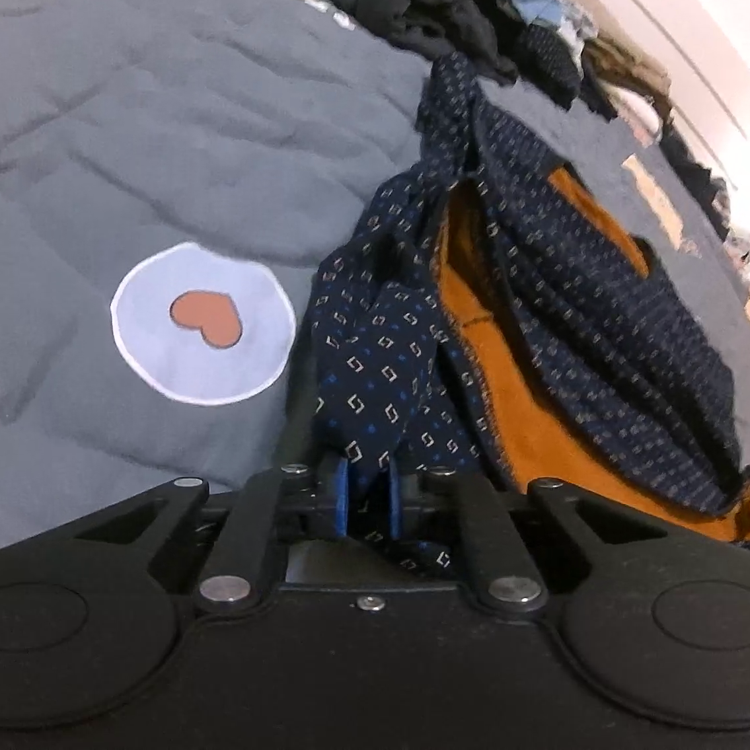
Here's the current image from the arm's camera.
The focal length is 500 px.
- Getting the heart to the navy patterned garment @ (616, 345) means moving it which way on screen, right or left?
- Right
- Thinking about the heart, would the navy patterned garment @ (616, 345) need to go farther away from the camera or closer to the camera to end up in the same spot?
- Closer
